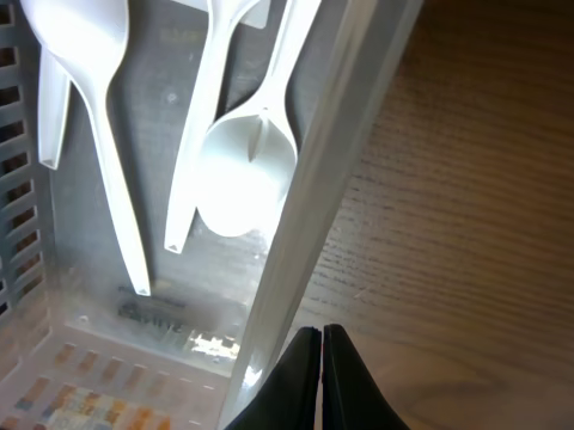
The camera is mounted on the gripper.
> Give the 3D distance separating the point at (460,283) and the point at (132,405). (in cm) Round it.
~18 cm
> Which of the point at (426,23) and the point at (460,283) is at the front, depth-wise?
It's the point at (426,23).
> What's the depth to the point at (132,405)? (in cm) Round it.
Estimated at 22 cm.
